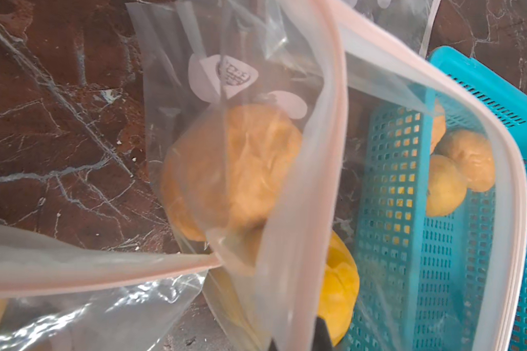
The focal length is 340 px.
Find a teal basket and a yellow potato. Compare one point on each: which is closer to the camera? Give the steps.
Teal basket: pixel (438, 303), depth ≈ 44.4 cm
Yellow potato: pixel (445, 179), depth ≈ 37.7 cm
Comparison: 37.7 < 44.4
Closer: yellow potato
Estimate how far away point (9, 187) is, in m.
0.217
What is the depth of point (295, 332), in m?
0.085
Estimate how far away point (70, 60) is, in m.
0.238
